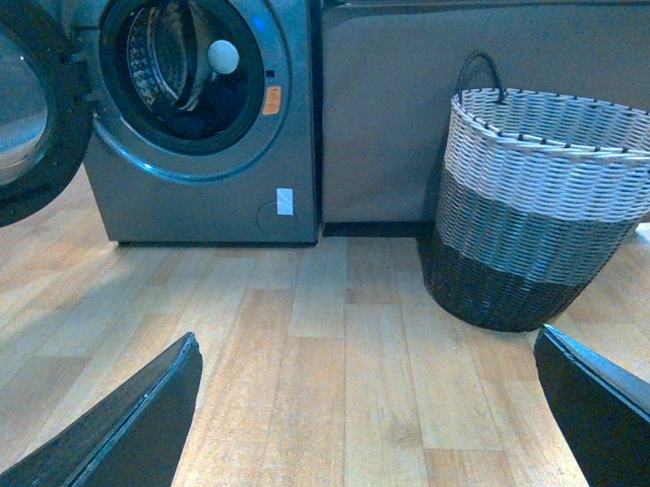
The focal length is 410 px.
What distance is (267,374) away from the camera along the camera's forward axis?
0.79m

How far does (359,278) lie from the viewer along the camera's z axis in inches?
40.86

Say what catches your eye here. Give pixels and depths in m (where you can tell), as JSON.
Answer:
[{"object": "machine", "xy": [204, 172]}, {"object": "basket", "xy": [533, 203], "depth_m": 0.701}]

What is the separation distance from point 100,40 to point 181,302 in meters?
0.59

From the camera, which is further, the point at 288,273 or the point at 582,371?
the point at 288,273

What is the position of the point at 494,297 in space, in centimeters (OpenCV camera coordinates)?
(34.1, 10.0, 81.6)

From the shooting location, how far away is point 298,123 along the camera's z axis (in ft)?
3.04

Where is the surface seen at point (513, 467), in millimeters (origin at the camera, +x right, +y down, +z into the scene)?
(281, 328, 600)

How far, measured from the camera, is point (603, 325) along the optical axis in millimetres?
868

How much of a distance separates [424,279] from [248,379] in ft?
1.66

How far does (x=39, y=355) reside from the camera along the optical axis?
2.727 ft

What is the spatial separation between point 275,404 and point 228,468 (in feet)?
0.47

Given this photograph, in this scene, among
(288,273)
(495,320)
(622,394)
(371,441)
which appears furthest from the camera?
(288,273)

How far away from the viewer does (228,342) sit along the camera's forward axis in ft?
2.79

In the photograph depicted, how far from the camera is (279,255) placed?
111.6 centimetres

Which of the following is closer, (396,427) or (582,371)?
(582,371)

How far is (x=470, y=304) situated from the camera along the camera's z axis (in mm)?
856

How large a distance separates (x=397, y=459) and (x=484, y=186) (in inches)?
19.38
